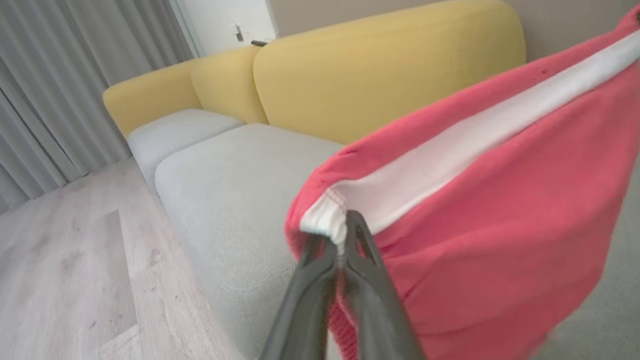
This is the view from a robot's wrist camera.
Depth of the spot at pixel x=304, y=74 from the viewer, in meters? 1.109 m.
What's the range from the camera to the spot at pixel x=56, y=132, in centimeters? 276.5 cm.
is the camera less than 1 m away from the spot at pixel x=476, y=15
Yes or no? Yes.
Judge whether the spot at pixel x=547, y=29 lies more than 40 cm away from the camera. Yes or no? Yes.
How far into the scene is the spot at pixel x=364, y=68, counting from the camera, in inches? 33.3 in.
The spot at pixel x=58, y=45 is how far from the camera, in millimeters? 2649 mm.
